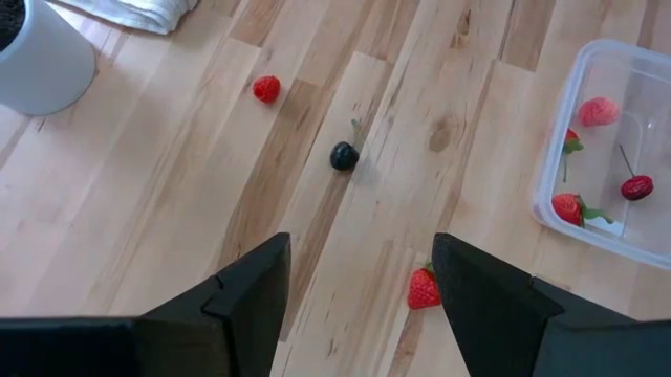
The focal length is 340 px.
To drag the red strawberry seen at (423, 293) across to the white cloth seen at (152, 16), does it go up or down in the image?
up
Answer left or right: which side of the hand is the red strawberry seen at (423, 293) on in the photo?
right
Tell me if the fingertips are on the left or right side of the white cloth seen at (152, 16) as seen in the image.
right
Does the gripper's pointing line miss the small dark berry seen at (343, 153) by more than 1.6 inches? Reply YES or NO.
NO
Is a 12 inches forward movement of the gripper going to undershoot the red strawberry seen at (423, 293) with the fingertips? Reply YES or NO.
NO
